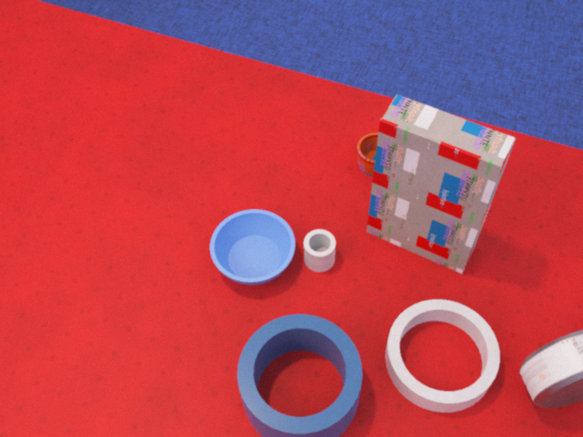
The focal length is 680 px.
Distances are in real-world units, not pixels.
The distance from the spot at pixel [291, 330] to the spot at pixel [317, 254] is 8.9 cm.
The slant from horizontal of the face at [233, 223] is 70°.
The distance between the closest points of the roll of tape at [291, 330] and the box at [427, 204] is 12.5 cm.
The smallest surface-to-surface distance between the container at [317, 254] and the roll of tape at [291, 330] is 6.9 cm.
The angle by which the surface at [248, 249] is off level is 0°.
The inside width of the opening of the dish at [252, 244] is 7.3 cm.
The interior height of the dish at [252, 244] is 2.5 cm.
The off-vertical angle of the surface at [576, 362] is 67°.
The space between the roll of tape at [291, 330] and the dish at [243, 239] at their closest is 5.0 cm.
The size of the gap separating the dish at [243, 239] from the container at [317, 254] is 0.8 cm.
